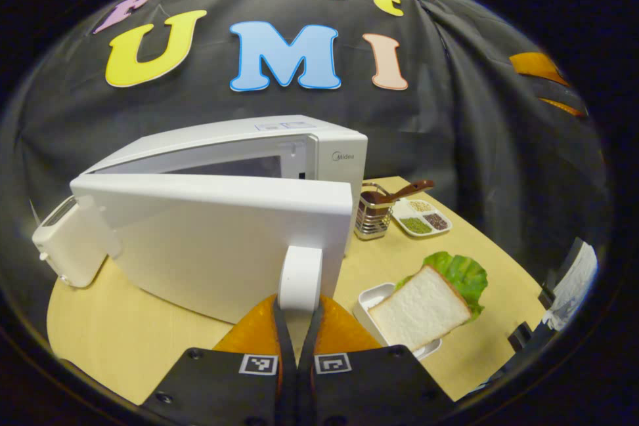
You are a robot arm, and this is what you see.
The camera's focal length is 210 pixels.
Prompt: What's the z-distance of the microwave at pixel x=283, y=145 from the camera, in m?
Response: 0.270 m.

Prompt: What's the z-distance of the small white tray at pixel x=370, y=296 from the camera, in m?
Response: 0.298 m.

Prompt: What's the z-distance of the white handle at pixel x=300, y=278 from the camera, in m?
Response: 0.119 m.

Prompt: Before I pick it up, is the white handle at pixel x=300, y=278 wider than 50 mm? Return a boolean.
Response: False

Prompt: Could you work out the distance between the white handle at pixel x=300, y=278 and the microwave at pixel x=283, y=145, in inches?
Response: 8.2 in.

